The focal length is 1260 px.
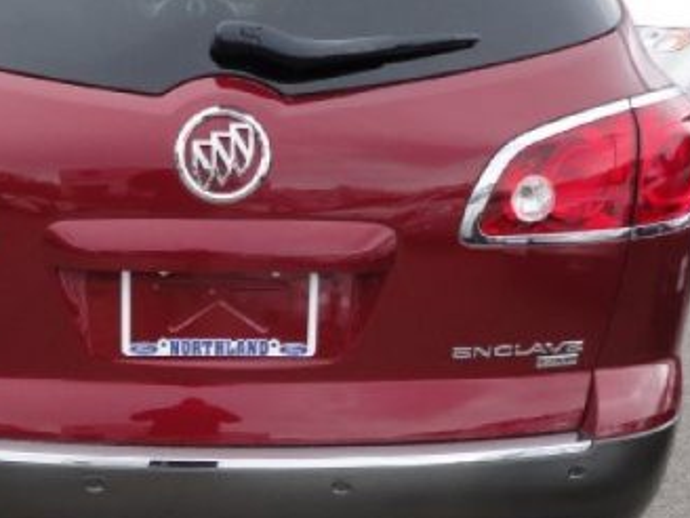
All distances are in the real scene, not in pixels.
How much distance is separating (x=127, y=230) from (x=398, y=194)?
0.46 metres

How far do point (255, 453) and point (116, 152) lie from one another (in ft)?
1.86

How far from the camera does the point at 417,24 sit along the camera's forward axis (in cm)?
231

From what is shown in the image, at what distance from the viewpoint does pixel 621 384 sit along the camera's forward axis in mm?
2378

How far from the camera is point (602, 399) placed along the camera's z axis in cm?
235

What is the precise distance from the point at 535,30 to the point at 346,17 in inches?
13.3

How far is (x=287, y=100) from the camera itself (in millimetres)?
2155

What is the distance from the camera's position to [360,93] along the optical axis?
2192 millimetres

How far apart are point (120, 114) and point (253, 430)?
585 mm

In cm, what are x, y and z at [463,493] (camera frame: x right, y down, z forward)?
(21, 41, 222)

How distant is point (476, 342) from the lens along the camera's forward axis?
2265mm

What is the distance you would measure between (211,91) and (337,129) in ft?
0.72

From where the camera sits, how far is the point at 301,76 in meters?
2.18

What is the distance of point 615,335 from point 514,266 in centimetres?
25

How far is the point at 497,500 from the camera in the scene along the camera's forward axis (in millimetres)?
2241

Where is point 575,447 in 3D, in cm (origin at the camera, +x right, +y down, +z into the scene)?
(41, 34, 230)

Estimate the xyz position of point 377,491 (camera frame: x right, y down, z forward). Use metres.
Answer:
(0.06, 0.40, 2.19)

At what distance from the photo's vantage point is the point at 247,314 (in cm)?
217
